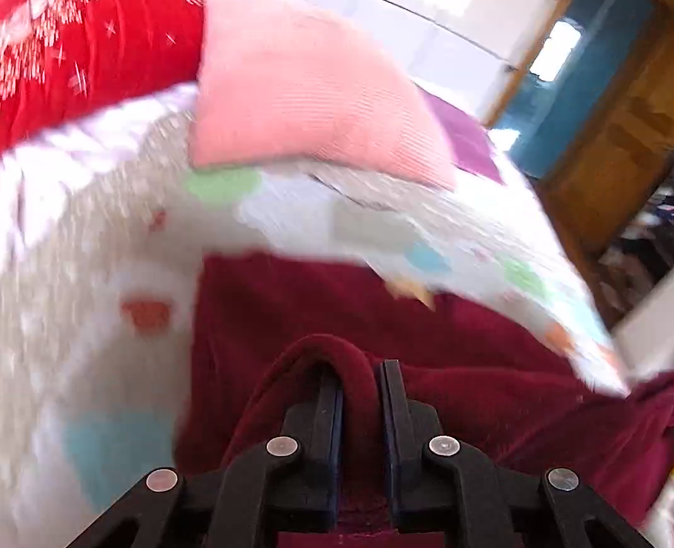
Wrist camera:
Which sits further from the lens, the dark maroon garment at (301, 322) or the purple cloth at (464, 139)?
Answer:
The purple cloth
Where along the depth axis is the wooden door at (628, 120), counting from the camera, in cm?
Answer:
209.5 centimeters
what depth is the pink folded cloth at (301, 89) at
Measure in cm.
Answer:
43.0 centimeters
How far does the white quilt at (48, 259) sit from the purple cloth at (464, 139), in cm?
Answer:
79.5 centimeters
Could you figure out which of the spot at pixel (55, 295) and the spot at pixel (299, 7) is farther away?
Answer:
The spot at pixel (299, 7)
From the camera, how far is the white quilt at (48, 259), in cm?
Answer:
26.8 centimeters
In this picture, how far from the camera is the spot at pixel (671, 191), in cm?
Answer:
156.5 centimeters
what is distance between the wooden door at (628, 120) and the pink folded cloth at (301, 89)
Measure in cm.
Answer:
287.4 centimeters
